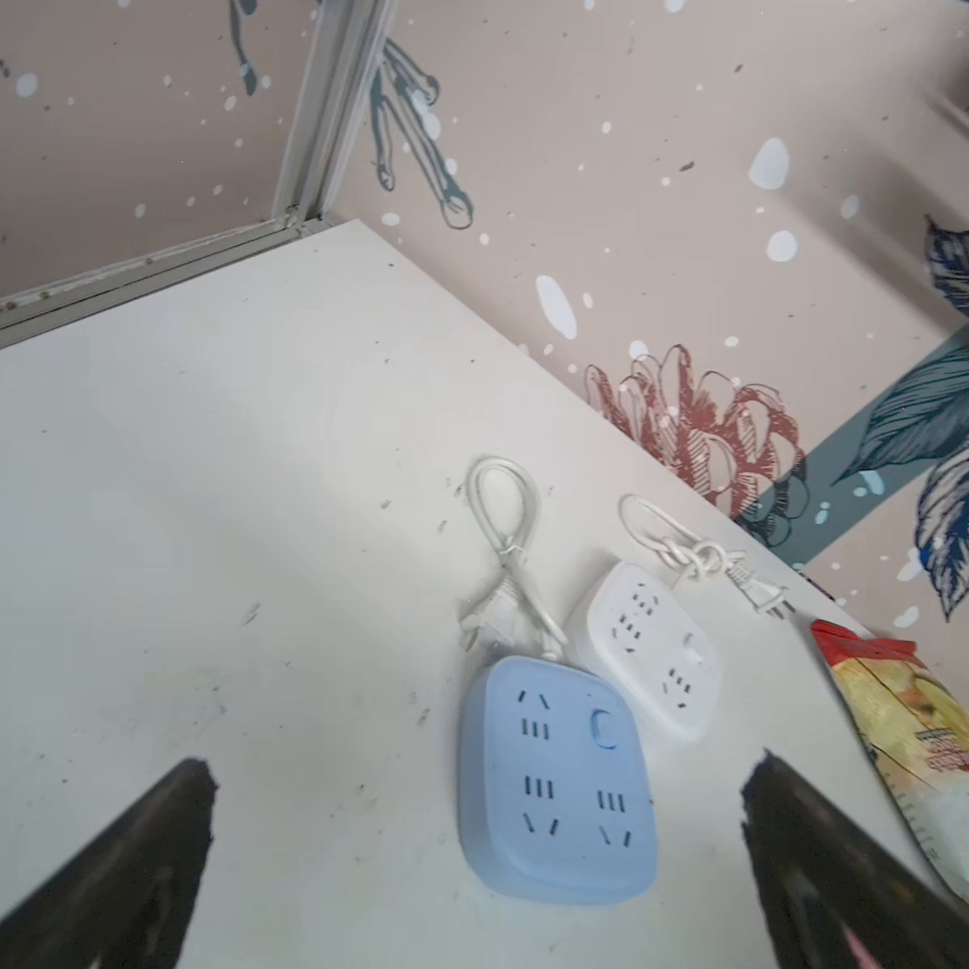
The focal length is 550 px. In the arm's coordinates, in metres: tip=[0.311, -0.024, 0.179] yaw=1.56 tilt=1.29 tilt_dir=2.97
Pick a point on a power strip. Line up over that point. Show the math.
Power strip: at (637, 640)
Spot straight below the gripper: (241, 929)
Offset right in the picture ≈ 0.196 m
Offset up in the picture ≈ 0.140 m
Picture right, in the arm's axes = (cos(yaw), sin(yaw)) = (cos(1.56), sin(1.56)) = (0.011, 1.000)
Picture up, in the arm's axes = (-sin(yaw), cos(yaw)) = (-1.000, 0.011)
Move = offset right · picture right + offset up · picture up = 0.196 · (0.011, 1.000) + 0.140 · (-1.000, 0.011) = (-0.138, 0.198) m
Target = tip + move = (0.311, -0.024) + (-0.138, 0.198) = (0.173, 0.174) m
Length of the move = √((-0.138)² + 0.198²) = 0.241 m
Lined up to begin with (within 0.02 m)? 0.241 ≥ 0.02, so no
